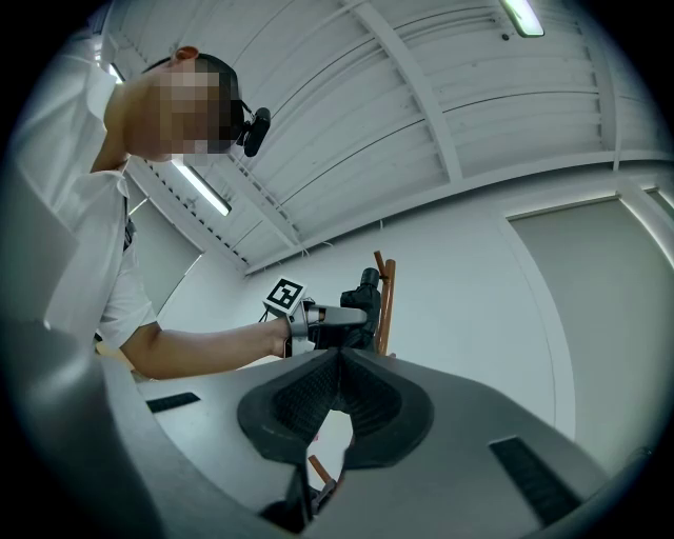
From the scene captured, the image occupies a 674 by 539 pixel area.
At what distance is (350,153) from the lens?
1.225 metres

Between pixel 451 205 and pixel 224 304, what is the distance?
387.1 centimetres

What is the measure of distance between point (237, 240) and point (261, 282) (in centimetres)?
102.8

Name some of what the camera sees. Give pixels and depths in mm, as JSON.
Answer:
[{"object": "stand", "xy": [387, 305], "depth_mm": 403}, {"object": "umbrella", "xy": [367, 298], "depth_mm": 302}]

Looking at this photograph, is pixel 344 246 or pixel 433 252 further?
pixel 344 246

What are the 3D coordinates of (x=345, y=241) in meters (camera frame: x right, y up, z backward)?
(0.079, 0.303, -1.726)

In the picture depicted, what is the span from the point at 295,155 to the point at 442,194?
1387mm

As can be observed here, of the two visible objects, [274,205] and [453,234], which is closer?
[453,234]

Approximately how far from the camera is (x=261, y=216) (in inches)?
71.45

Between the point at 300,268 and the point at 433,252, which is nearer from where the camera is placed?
the point at 433,252

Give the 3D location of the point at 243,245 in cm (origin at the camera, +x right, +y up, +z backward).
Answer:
(-182.6, 45.2, -278.7)

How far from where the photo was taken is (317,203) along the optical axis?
5.649 feet

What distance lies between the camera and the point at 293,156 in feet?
4.432

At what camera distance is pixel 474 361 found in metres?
0.495

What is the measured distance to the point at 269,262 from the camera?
2.572 metres

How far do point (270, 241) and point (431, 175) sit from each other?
234.3 centimetres

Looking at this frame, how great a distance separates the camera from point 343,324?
10.44 inches

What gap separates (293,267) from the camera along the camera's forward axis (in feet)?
6.860
